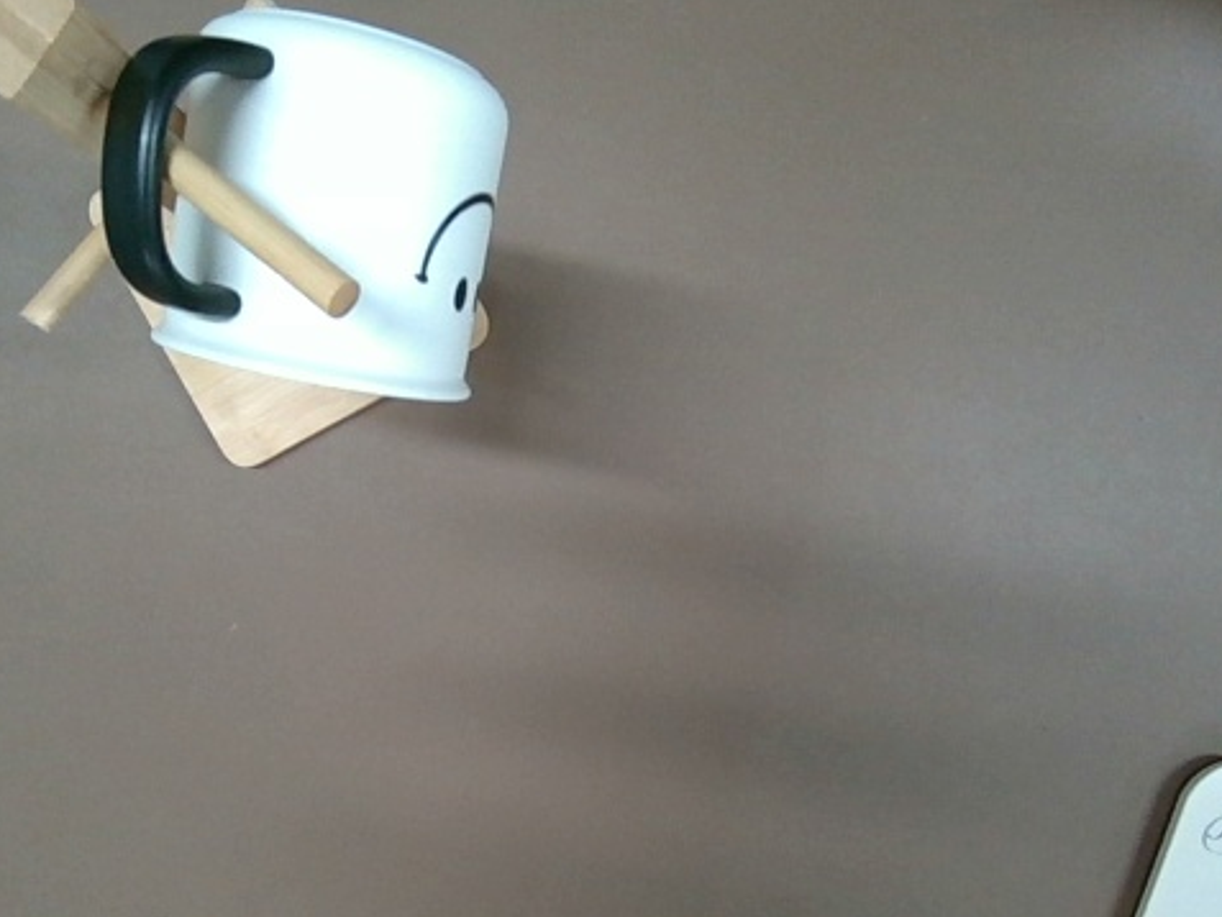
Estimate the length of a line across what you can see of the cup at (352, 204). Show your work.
Actual size ≈ 9.4 cm
Edges: (103, 167), (490, 225)
Size in pixels = √((490 − 103)² + (225 − 167)²) = 391 px
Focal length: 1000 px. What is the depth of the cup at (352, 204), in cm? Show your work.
Distance from the camera = focal length × actual size ÷ size in pixels = 1000 × 9.4 ÷ 391 = 24.0 cm
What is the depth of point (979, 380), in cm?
56.1
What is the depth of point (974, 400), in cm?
56.3
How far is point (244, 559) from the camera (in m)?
0.559
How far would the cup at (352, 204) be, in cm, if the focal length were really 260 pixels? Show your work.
Distance from the camera = focal length × actual size ÷ size in pixels = 260 × 9.4 ÷ 391 = 6.3 cm
